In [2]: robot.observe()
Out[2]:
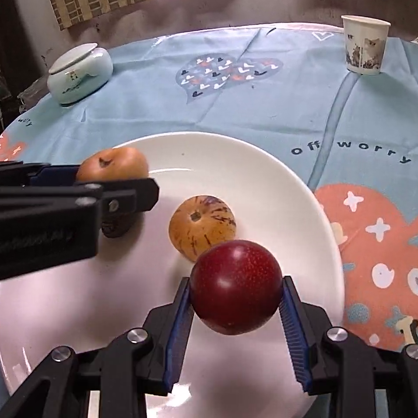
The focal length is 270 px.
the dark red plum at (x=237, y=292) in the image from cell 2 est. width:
3.7 centimeters
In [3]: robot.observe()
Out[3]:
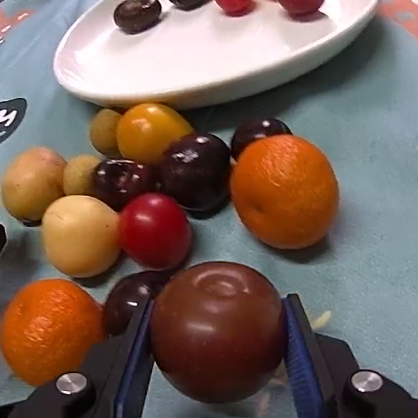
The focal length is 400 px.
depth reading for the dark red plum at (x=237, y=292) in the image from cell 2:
9.6 centimeters
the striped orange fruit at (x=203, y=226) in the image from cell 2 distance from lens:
15.4 centimeters
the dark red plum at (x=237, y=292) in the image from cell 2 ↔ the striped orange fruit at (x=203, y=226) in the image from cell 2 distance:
6.5 centimeters
